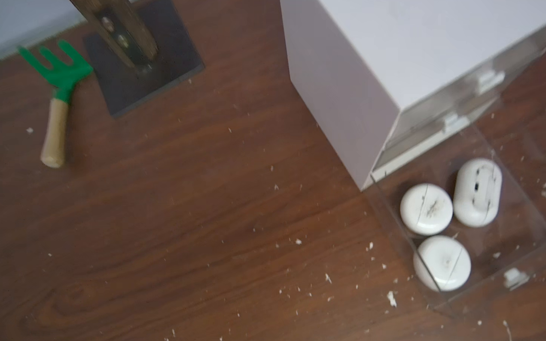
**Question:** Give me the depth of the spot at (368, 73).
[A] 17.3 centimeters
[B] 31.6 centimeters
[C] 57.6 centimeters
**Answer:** A

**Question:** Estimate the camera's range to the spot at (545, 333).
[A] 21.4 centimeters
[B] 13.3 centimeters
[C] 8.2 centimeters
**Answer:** A

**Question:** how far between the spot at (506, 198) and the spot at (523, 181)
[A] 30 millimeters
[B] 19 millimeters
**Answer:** A

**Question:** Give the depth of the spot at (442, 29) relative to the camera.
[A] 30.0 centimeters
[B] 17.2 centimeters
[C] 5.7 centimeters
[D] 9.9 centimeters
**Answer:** B

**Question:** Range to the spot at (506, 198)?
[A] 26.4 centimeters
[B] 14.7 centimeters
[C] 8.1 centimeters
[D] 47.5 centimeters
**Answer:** A

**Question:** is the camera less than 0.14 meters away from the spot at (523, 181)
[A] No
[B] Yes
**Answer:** A

